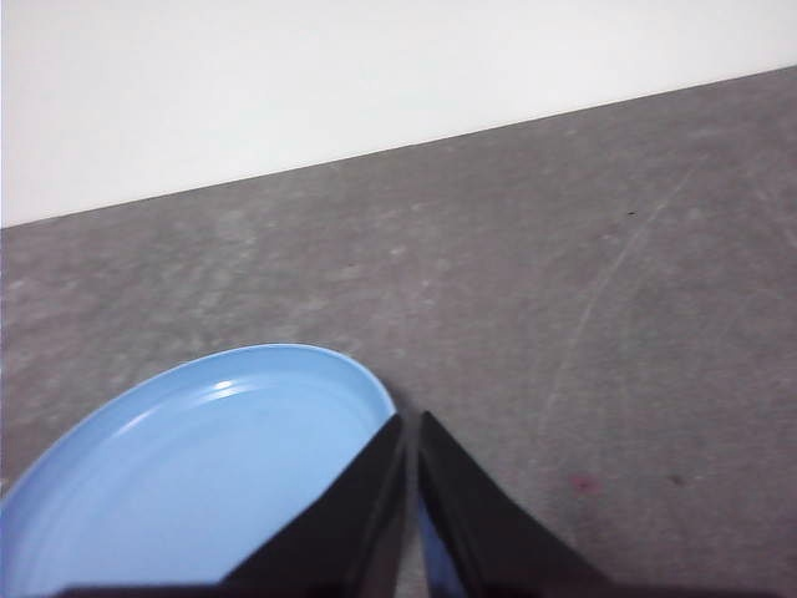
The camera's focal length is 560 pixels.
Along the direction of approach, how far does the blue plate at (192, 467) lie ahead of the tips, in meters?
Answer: 0.148
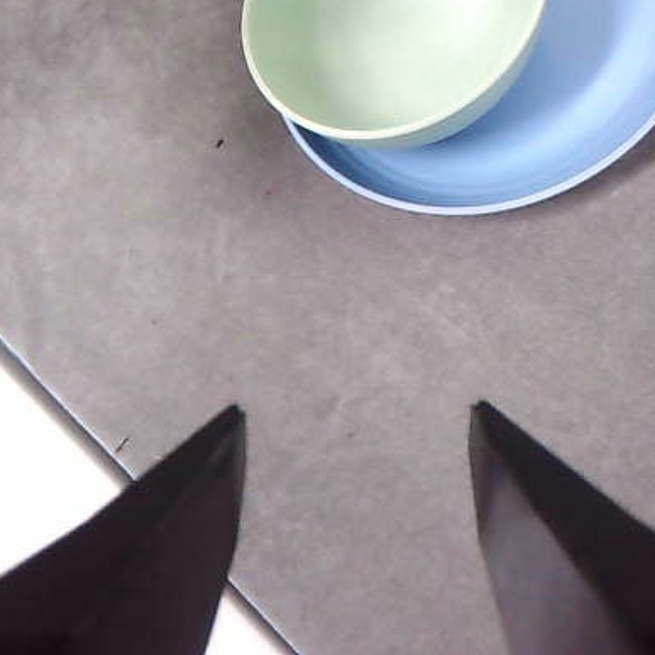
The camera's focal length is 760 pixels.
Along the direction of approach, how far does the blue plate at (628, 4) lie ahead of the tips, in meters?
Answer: 0.263
